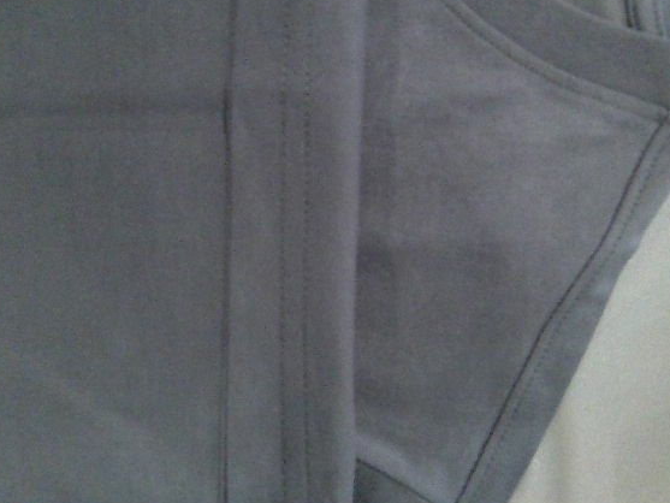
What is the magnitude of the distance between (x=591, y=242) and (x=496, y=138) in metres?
0.04

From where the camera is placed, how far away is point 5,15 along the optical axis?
142 mm

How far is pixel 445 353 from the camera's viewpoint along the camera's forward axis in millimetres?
156

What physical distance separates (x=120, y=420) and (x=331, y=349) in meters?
0.06

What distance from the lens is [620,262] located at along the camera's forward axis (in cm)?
15.9

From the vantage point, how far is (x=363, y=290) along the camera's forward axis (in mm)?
153

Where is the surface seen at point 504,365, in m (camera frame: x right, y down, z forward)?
(0.048, 0.032, 0.157)

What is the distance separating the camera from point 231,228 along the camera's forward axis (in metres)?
0.15

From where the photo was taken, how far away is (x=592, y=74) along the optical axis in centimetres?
15.7

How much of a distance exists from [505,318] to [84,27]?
0.14 meters

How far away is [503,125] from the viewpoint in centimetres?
15.6

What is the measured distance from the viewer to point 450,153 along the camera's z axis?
155 mm

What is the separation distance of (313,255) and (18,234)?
0.253 ft

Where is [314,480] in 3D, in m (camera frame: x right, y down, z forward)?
(-0.005, 0.061, 0.148)

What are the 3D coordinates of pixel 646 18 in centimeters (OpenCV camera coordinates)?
(8.9, -6.6, 15.9)

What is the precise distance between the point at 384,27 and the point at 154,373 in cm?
11.2

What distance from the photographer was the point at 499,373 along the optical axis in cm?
15.7

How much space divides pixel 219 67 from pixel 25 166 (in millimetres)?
57
